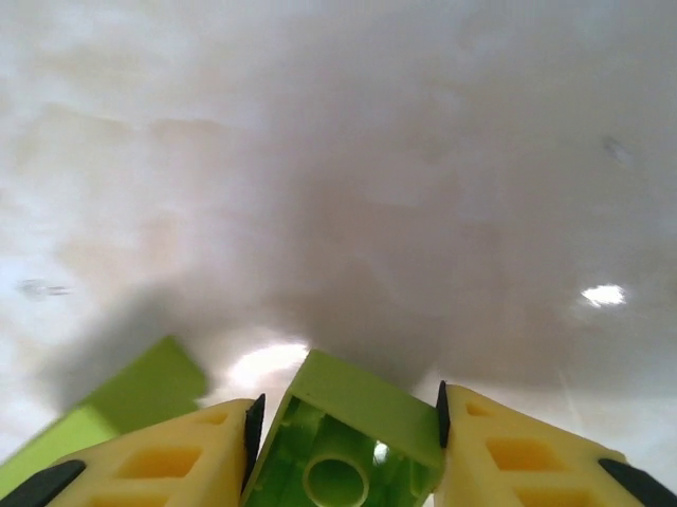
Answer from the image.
estimated depth of the spot at (140, 374) (cm): 10.5
range to the held lime brick at pixel (345, 443) (cm): 8.4
viewer distance to the spot at (225, 168) (cm): 9.7
the spot at (96, 67) z-depth (cm): 9.6
distance camera to the spot at (280, 16) (cm): 8.3
the spot at (498, 262) range from camera (cm): 9.0
